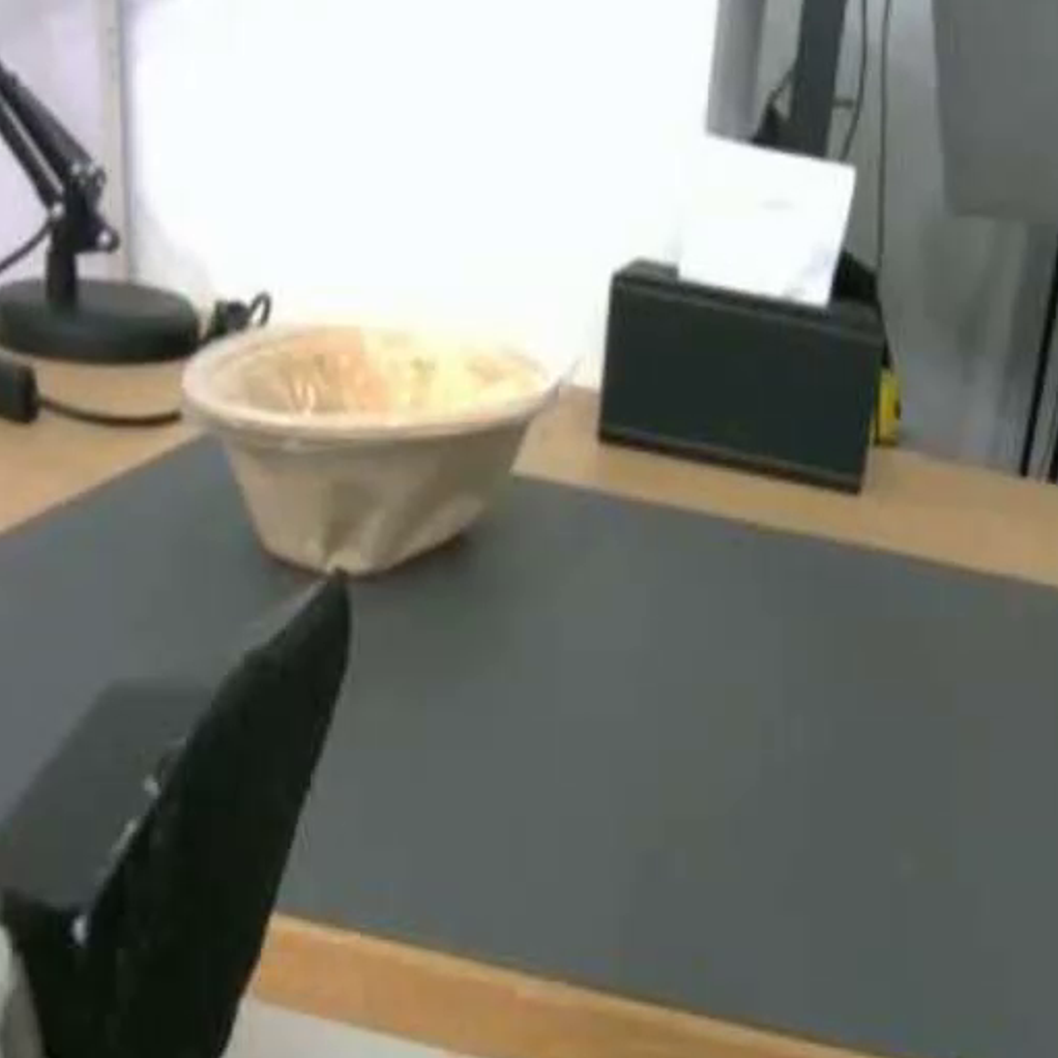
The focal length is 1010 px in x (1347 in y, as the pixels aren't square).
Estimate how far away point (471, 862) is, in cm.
33.1
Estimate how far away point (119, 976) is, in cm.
8.1
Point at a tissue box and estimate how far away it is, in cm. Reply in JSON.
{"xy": [717, 377], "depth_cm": 72.5}
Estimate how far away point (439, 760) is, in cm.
37.3
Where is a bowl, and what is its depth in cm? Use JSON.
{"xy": [371, 439], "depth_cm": 42.7}
